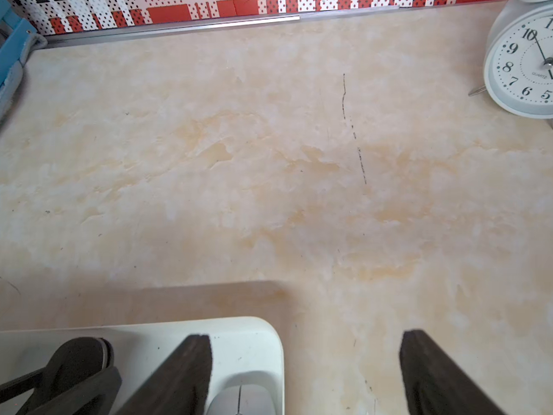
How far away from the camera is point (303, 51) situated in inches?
14.99

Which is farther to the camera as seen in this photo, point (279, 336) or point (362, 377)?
point (279, 336)

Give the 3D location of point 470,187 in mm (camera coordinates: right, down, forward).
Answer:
(199, -19, 275)

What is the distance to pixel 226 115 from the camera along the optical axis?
362mm

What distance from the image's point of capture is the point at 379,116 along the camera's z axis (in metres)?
0.323

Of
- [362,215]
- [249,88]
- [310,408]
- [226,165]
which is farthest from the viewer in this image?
[249,88]

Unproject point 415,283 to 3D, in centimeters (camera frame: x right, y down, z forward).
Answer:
(12.7, 6.4, 25.3)

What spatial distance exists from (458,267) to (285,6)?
0.419m

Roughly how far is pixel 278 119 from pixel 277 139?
0.093ft

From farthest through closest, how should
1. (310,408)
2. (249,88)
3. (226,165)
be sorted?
(249,88), (226,165), (310,408)

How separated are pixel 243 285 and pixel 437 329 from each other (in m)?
0.177

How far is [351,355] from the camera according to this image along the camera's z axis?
243mm

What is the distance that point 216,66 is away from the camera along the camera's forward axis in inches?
15.57

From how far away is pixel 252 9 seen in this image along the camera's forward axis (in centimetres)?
44.5

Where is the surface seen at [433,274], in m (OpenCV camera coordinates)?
(0.144, 0.057, 0.253)

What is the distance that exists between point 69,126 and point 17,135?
0.235ft

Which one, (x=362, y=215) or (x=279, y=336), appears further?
(x=362, y=215)

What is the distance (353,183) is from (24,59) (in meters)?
0.523

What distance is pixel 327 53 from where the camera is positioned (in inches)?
14.65

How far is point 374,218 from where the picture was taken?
28.1 centimetres

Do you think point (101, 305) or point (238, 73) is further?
point (238, 73)

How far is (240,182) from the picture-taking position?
323 millimetres

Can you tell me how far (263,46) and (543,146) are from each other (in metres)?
0.356
